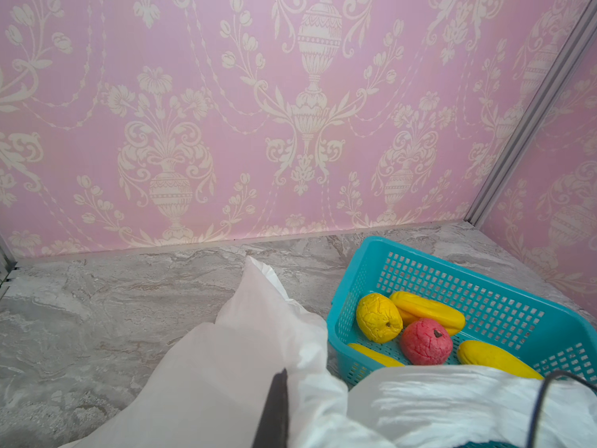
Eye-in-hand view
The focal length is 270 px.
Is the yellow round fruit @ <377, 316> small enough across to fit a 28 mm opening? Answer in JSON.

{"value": false}

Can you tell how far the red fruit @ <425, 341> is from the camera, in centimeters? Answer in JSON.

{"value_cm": 42.5}

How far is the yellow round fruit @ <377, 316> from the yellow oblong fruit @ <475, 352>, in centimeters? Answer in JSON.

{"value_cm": 16.2}

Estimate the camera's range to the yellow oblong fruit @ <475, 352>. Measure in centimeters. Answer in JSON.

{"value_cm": 43.2}

